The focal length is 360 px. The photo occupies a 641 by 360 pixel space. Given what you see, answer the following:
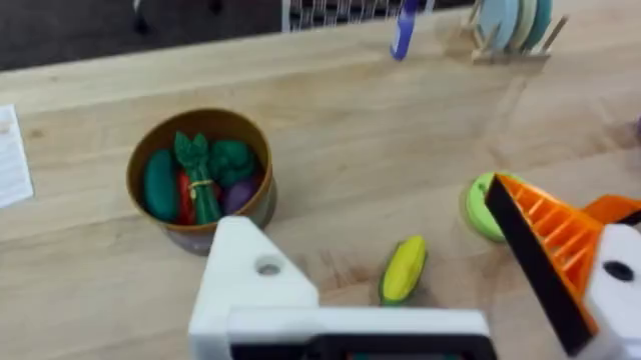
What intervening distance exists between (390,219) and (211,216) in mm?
218

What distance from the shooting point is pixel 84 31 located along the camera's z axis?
2.006 meters

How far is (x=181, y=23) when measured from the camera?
2.059 metres

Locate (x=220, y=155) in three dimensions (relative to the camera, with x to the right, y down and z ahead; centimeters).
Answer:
(-11.2, -3.2, 42.0)

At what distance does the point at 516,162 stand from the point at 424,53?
25.5 centimetres

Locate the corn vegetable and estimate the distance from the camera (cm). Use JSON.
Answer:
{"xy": [403, 269], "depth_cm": 40.0}

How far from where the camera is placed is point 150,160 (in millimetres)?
395

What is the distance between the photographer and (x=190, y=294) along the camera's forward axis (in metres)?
0.403

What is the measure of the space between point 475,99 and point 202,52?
0.463 meters

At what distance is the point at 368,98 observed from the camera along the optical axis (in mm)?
581

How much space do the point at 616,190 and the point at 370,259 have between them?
0.361m

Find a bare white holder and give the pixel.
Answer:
[250,285]

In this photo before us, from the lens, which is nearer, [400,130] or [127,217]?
[127,217]

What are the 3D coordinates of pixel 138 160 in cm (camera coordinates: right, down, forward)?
(-18.9, -2.4, 38.6)

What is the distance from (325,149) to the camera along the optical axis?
522 mm

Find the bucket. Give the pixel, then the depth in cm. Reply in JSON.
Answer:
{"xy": [200, 175], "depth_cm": 39.7}

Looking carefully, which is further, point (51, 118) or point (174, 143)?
point (51, 118)

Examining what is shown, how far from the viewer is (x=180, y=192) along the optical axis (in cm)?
39.6

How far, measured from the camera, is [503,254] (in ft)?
1.444

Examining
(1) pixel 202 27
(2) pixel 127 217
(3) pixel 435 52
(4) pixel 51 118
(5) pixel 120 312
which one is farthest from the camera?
(1) pixel 202 27
